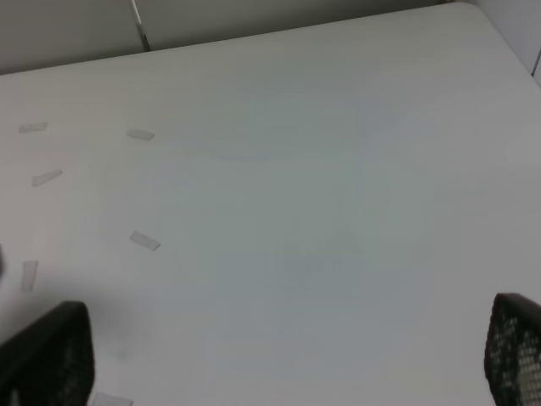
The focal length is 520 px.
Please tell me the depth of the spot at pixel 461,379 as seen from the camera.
37.0 centimeters

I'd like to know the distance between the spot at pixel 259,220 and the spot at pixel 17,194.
25.5 centimeters

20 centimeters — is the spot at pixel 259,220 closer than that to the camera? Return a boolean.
false

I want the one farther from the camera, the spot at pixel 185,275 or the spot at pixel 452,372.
the spot at pixel 185,275

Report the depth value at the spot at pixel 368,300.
41.8 centimeters

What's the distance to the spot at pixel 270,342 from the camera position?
40.3 centimeters

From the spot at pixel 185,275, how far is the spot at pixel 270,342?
9.9 centimeters

